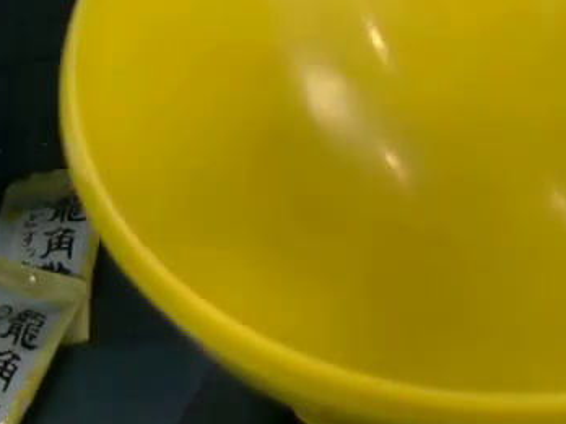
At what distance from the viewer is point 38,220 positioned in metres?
0.60

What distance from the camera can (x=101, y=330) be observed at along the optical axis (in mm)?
548

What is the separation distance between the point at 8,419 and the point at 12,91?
11.41 inches

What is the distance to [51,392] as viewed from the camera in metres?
0.53

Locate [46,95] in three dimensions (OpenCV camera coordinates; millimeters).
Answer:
(-209, -105, 529)

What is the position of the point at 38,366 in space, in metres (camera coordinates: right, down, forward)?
(-0.216, 0.141, 0.523)

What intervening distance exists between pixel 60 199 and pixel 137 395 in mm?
230

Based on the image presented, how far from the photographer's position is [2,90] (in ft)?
1.73

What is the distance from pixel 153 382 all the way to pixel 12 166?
297 mm

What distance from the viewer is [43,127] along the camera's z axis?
1.872 ft

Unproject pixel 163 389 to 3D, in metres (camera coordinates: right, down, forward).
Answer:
(-0.104, 0.160, 0.501)

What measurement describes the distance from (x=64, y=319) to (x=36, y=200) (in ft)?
0.49

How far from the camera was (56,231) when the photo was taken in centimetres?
59.1

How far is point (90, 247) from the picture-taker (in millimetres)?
572

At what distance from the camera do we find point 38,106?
1.784 feet

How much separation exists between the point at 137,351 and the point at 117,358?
0.065ft

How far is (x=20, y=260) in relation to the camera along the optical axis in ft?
1.93
